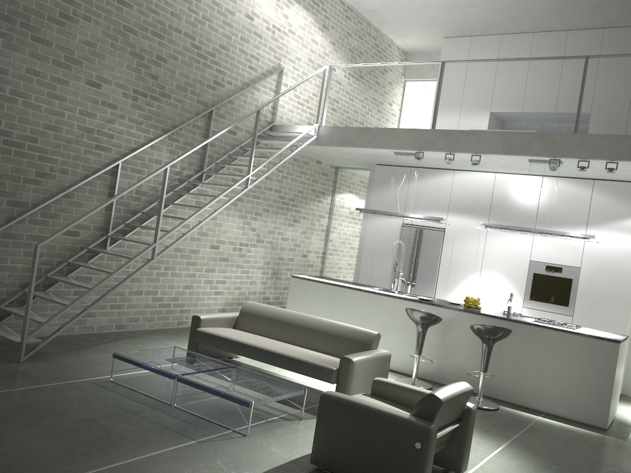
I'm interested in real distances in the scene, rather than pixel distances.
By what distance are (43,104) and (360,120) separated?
22.5 ft

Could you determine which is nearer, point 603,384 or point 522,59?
point 603,384

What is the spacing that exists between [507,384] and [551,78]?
642cm

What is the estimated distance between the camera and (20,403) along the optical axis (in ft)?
14.8

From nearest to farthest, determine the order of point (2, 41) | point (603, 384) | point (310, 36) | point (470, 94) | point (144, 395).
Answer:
1. point (144, 395)
2. point (2, 41)
3. point (603, 384)
4. point (310, 36)
5. point (470, 94)

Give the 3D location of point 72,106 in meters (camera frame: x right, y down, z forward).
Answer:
(-2.74, -1.46, 6.69)

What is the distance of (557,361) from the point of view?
21.8 feet

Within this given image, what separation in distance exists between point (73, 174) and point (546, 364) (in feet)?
19.1

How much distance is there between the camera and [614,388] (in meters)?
6.47

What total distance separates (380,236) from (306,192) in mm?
1635

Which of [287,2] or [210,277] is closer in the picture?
[210,277]

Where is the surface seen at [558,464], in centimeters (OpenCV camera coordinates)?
(206, 193, 498)

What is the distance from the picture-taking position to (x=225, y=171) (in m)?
8.90

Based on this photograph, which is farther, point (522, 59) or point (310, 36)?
point (310, 36)

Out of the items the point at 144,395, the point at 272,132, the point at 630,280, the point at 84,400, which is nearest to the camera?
the point at 84,400

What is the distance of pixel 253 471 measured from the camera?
12.8ft

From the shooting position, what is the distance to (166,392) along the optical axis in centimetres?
535

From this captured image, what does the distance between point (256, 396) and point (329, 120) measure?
7.25m

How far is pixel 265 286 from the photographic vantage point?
33.0 ft

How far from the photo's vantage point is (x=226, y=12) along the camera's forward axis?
8.50 meters

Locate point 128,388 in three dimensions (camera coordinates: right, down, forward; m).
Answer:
(-1.67, 1.36, 5.29)

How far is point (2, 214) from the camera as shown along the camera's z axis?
618 centimetres

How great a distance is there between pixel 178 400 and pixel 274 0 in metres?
6.64
